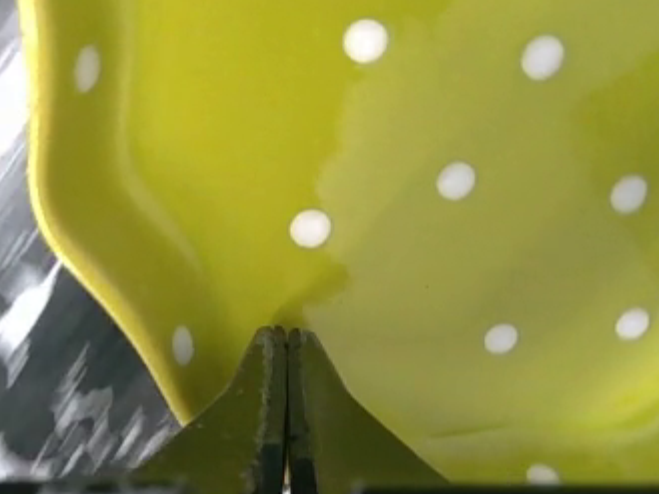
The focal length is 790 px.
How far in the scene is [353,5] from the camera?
133mm

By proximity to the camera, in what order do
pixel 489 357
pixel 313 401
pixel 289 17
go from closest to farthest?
pixel 313 401, pixel 289 17, pixel 489 357

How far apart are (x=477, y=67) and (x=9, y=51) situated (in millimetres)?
81

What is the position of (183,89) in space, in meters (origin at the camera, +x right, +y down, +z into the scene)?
(-0.025, -0.027, 0.134)

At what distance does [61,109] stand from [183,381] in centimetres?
5.4

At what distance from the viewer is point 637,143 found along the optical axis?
15.1 cm

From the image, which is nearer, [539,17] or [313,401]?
[313,401]

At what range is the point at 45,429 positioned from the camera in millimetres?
160

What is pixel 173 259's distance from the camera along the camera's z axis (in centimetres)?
14.4

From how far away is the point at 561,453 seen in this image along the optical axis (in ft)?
0.579

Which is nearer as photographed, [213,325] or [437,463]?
[213,325]

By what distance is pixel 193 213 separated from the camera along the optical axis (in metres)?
0.143

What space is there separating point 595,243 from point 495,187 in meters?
0.025

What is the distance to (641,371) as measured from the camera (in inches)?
6.81

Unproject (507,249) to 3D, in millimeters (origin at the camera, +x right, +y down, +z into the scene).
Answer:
(35, 0, 156)

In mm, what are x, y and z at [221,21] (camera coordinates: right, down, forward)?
(-18, -38, 130)

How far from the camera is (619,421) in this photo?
177mm

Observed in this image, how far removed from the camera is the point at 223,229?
146 mm

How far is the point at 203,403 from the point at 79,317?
0.030 metres

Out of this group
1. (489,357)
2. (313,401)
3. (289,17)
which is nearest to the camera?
(313,401)

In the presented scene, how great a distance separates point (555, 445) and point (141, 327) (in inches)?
3.81

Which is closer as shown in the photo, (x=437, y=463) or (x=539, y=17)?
(x=539, y=17)

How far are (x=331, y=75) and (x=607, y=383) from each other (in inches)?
3.62
